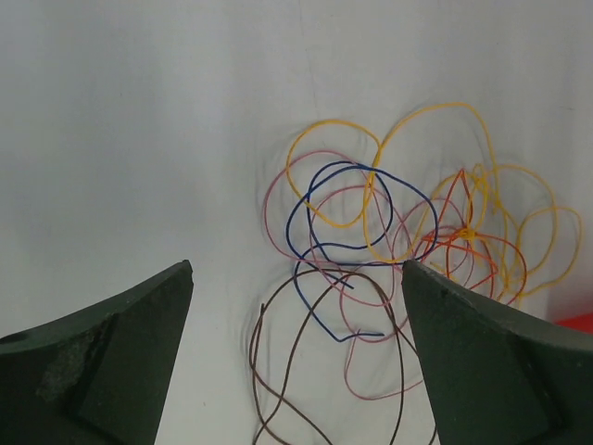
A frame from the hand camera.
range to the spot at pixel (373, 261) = 28.0 centimetres
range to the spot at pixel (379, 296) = 28.5 centimetres
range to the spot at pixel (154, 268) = 21.6 centimetres
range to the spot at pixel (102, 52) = 19.4 centimetres
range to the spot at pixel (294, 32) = 23.5 centimetres
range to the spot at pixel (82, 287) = 20.2 centimetres
